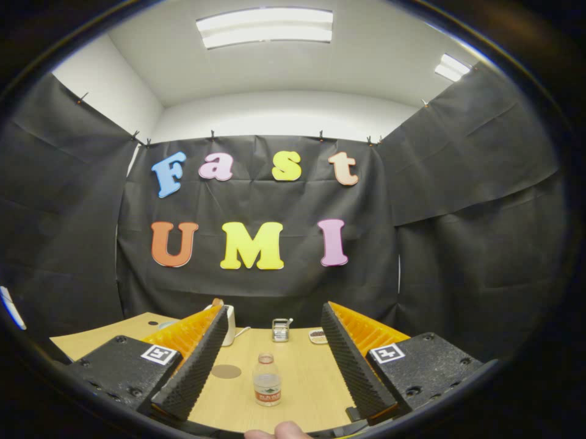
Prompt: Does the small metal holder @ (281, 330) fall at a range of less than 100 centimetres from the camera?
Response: Yes

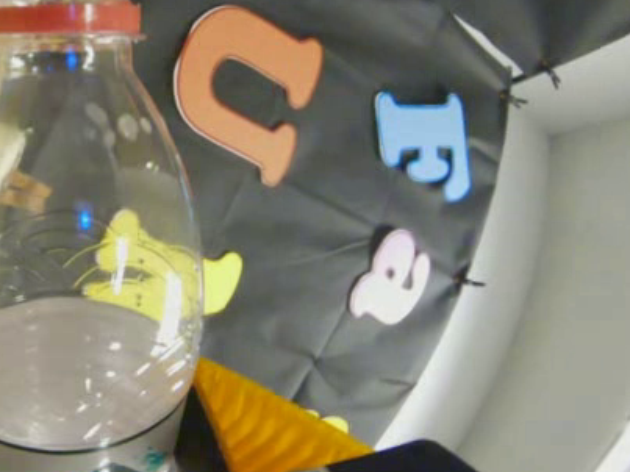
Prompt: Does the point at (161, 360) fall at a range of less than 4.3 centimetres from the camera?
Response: No

